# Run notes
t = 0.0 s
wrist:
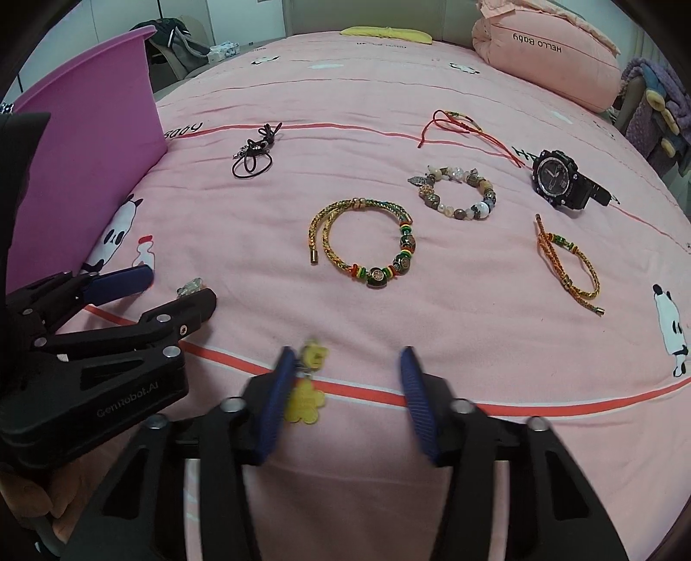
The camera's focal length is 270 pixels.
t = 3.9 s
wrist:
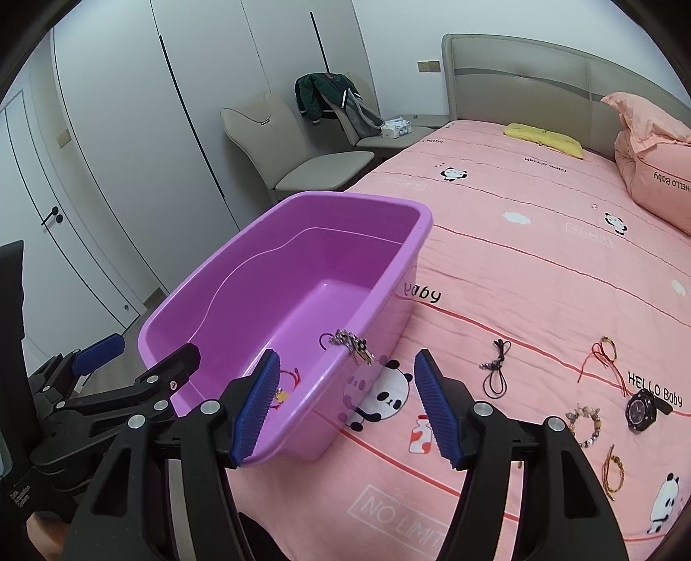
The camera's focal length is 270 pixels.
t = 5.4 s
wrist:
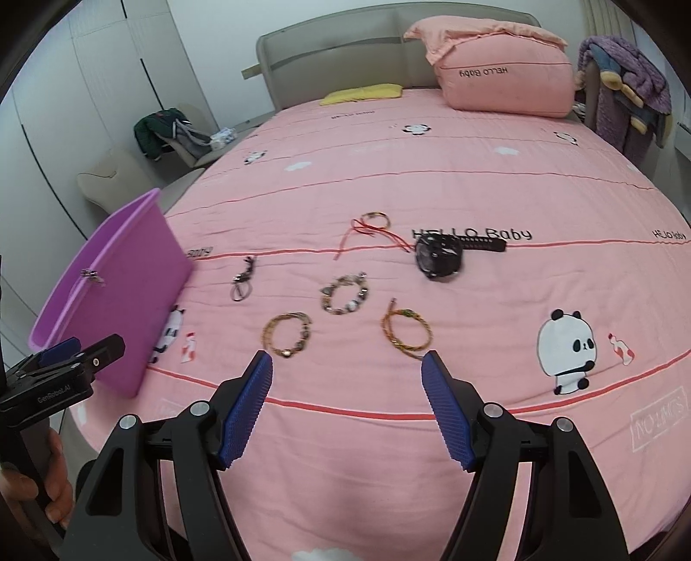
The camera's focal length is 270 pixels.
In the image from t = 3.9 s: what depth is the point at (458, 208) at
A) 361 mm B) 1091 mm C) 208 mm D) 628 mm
D)
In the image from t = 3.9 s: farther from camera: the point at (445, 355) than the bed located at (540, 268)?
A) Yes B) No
B)
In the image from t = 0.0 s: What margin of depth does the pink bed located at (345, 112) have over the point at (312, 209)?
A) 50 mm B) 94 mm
B)
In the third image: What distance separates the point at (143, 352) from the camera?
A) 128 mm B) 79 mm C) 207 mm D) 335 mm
D)
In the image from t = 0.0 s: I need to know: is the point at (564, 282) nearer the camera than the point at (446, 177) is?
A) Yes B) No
A)
